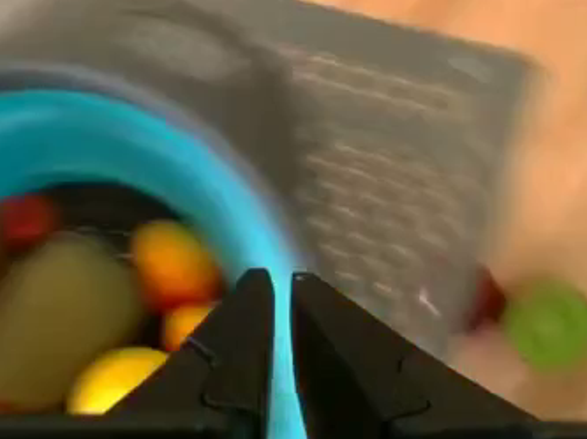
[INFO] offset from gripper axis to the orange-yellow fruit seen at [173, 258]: left by 1.1 inches, then down by 1.2 inches
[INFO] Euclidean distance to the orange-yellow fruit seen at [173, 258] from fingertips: 3.8 inches
